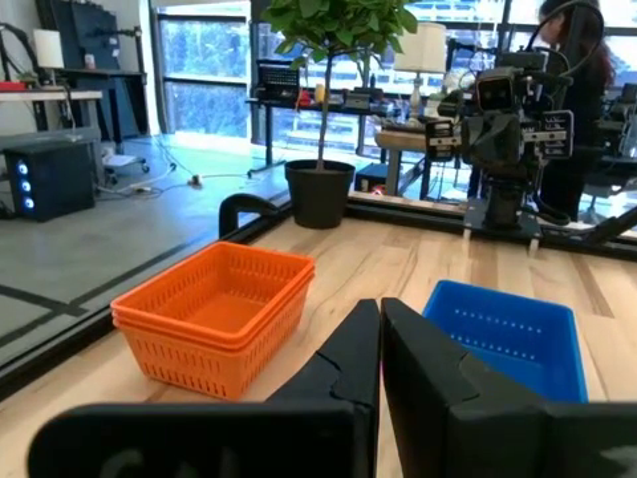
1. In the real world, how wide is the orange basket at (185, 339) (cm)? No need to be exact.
14
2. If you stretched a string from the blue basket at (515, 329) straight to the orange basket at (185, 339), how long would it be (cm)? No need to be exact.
28
